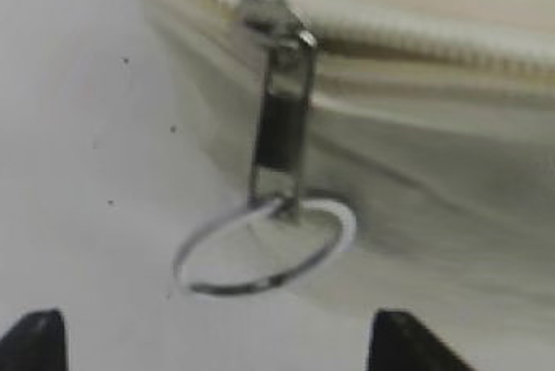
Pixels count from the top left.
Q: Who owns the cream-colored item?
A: The photo can't tell that.
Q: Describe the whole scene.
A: A cream-colored item with a zipper rests on a pale surface, and a metal ring hangs from the zipper's pull. A few small dark specks dot the pale surface on the left. Two dark gripper tips show at the bottom corners of the view.
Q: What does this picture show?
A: It shows a close-up of a metal zipper pull with a ring attached, on a cream-colored item against a pale surface.
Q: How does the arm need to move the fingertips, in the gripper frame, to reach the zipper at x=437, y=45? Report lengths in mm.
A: right by 25 mm; up by 52 mm; back by 12 mm
